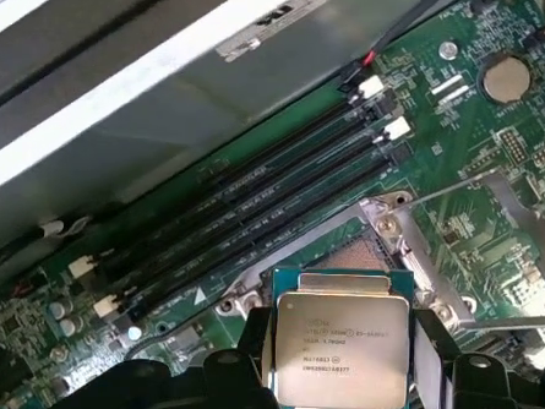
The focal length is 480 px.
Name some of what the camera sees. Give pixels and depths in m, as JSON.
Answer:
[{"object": "socket", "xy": [337, 251], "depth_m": 0.216}, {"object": "cpu", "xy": [339, 359], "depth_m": 0.138}]

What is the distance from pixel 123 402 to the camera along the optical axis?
0.091 meters

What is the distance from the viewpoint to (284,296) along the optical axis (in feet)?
0.466

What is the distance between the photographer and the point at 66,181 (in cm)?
15.5

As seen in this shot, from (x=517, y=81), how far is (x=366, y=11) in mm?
93

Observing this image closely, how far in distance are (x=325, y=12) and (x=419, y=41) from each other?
10.1cm

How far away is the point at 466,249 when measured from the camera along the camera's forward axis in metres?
0.214

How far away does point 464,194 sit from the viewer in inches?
8.37

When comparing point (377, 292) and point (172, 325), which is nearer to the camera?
point (377, 292)

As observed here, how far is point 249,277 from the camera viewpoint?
0.225 m

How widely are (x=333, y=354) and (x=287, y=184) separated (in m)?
0.096

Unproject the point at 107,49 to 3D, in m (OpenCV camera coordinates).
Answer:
(-0.024, -0.022, 0.070)

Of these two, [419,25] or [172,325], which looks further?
[172,325]

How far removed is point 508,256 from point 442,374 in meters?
0.124

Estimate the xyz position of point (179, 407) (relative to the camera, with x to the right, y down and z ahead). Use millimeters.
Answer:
(-18, 40, 97)

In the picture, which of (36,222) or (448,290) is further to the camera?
(448,290)

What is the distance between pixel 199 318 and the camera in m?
0.231

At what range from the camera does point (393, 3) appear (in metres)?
0.158
